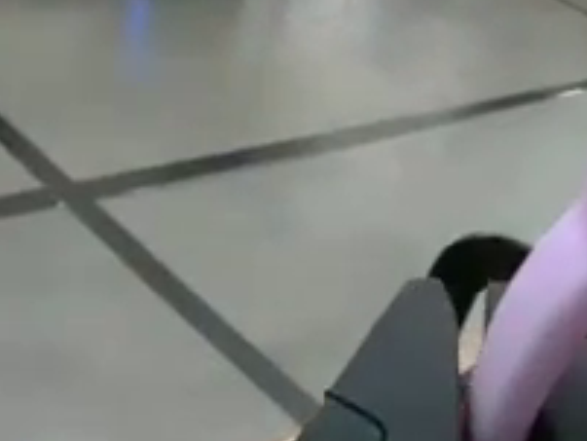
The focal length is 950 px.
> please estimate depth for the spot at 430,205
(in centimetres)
It's about 256 cm away.
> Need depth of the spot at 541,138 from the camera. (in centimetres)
Depth: 318 cm.
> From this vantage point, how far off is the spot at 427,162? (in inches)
Around 110 in.
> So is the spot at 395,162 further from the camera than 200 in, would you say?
No
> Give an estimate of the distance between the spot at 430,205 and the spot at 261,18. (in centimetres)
Straight line: 122 cm.
